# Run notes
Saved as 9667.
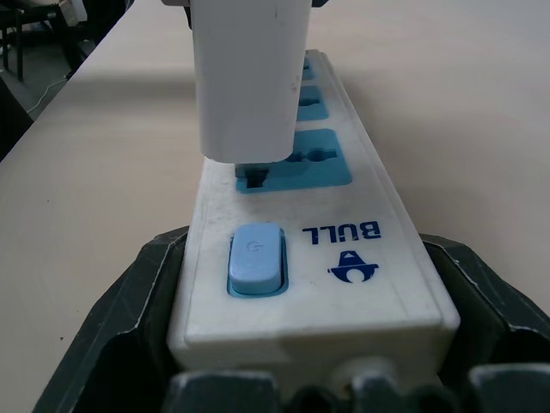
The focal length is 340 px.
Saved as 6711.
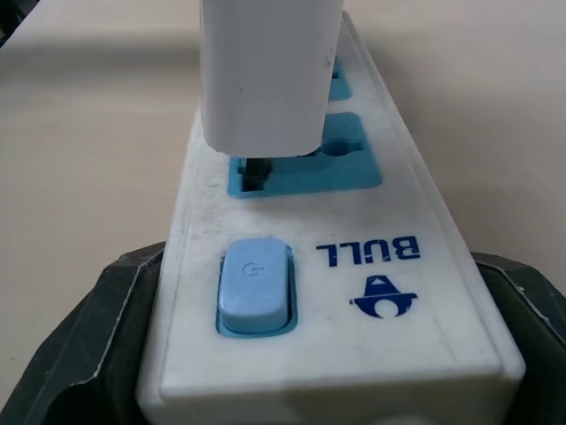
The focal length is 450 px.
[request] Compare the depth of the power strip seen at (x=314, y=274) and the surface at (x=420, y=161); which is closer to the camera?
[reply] It looks like the power strip seen at (x=314, y=274) is nearer.
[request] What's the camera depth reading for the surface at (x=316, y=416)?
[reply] Depth: 6cm.
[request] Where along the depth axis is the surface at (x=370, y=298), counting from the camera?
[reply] Maybe 7cm.
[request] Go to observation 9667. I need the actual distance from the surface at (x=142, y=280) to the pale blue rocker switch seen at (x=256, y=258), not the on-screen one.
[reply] It comes to 2cm.
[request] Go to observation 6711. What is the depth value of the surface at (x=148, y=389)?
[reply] Around 6cm.
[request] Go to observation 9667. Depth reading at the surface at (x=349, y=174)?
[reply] Roughly 10cm from the viewpoint.
